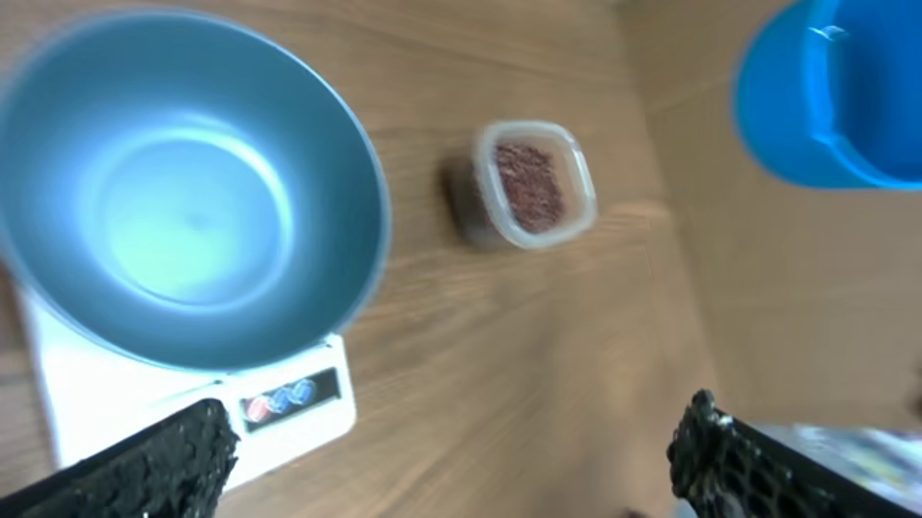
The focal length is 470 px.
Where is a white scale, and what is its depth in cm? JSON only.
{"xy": [110, 394], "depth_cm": 23.0}
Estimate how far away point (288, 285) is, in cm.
28.4
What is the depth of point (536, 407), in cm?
48.3
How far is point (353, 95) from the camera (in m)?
0.402
